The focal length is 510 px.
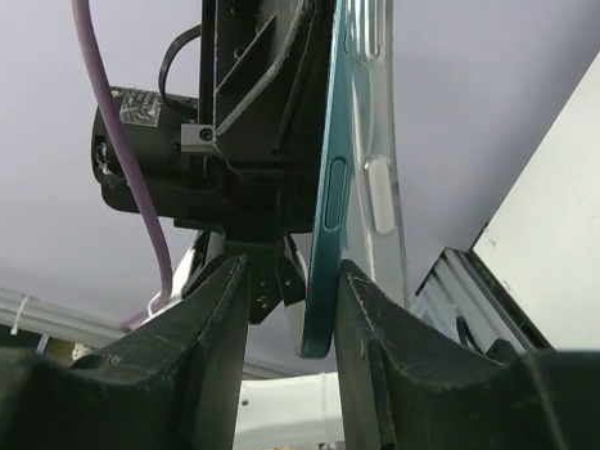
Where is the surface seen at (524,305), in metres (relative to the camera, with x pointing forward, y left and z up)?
(0.574, -0.255, -0.091)

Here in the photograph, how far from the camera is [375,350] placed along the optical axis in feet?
0.268

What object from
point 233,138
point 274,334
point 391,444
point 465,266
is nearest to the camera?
point 391,444

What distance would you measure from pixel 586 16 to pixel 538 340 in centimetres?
40.4

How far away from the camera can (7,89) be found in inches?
22.32

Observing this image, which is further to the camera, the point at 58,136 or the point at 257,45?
the point at 58,136

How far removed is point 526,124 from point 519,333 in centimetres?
28.5

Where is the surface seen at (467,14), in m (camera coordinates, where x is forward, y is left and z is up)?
(0.601, -0.203, 0.256)

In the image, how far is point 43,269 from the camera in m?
0.679

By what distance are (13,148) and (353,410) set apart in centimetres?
62.5

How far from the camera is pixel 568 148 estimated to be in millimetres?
584

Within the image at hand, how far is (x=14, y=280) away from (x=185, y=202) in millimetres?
509

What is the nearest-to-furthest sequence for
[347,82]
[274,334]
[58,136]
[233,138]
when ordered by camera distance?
[347,82] → [233,138] → [58,136] → [274,334]

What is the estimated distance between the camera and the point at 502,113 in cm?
66.4

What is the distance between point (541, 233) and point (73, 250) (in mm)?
585

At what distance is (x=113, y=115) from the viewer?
250mm

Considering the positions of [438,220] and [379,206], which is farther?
[438,220]

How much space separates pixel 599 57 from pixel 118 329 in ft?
2.355

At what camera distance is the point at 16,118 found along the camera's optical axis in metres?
0.583

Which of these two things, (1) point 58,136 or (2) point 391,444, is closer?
(2) point 391,444

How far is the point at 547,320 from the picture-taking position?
1.766ft

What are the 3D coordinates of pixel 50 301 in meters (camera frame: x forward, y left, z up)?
(0.703, 0.345, -0.106)

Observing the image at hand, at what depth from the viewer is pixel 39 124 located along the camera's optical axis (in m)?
0.589
